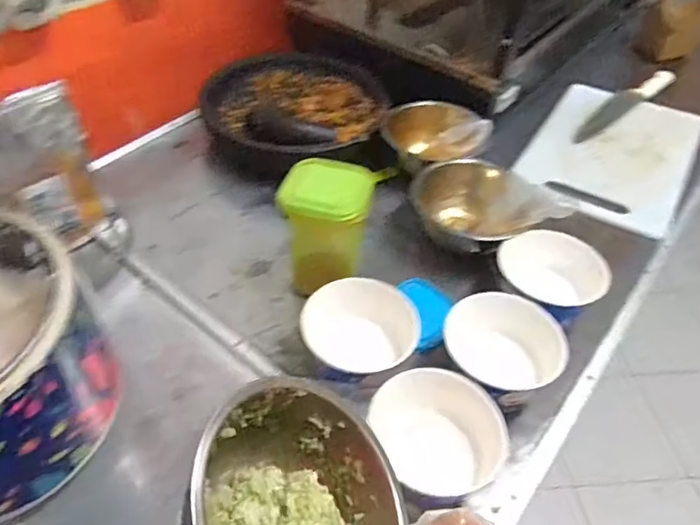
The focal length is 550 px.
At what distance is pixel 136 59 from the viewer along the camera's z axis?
1.067 meters

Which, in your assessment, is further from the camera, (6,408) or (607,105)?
(607,105)

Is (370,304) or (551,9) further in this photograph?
(551,9)

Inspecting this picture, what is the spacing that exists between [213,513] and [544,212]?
0.554 meters

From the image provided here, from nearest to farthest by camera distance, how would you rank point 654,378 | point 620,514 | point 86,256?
point 86,256 < point 620,514 < point 654,378

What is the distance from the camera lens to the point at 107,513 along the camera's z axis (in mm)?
541

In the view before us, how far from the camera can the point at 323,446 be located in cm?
44.0

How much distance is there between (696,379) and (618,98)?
35.52 inches

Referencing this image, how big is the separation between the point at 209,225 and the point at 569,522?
112.3 centimetres

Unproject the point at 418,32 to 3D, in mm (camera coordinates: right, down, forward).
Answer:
(122, -413, 988)

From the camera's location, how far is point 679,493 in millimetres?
1303

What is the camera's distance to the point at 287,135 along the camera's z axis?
2.960 ft

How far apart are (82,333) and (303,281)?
0.896 feet

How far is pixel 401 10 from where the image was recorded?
3.246 feet

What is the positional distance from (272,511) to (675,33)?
1352 millimetres

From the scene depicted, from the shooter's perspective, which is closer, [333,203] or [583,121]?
[333,203]

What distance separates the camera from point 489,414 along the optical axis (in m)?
0.553

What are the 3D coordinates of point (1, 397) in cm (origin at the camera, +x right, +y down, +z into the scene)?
(-27.6, 10.6, 42.3)

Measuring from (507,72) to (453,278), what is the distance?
0.395m

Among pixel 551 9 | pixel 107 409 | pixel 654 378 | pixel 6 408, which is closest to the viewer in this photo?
pixel 6 408

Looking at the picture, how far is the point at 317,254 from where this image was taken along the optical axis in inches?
27.42

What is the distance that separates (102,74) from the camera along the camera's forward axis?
1057 mm

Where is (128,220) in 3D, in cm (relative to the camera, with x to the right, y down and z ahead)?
(-33.1, -6.2, 80.1)
